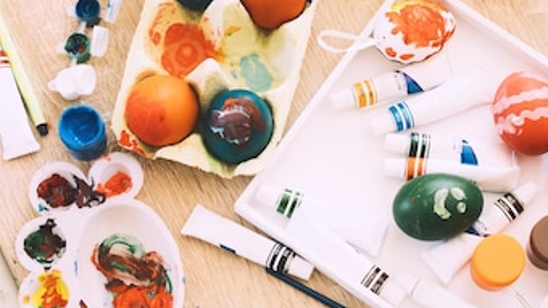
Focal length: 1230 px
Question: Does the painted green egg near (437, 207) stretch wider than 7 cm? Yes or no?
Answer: no

